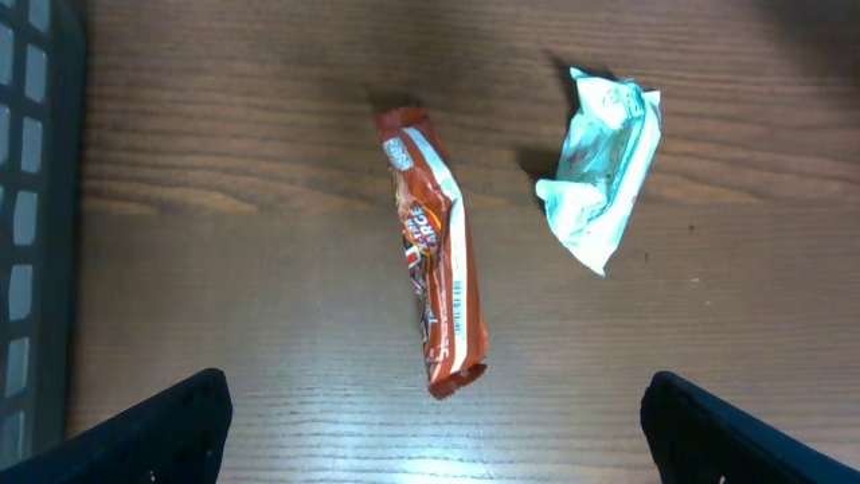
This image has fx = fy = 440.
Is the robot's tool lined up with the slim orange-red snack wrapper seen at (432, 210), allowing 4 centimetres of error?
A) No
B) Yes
B
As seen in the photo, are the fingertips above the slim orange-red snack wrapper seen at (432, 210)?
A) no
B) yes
A
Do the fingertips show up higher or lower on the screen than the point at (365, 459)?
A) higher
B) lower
A
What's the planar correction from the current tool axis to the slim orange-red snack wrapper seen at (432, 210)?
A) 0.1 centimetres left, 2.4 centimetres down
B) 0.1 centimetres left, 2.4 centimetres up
A
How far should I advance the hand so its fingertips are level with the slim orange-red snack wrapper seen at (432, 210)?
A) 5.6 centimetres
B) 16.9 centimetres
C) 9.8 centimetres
B
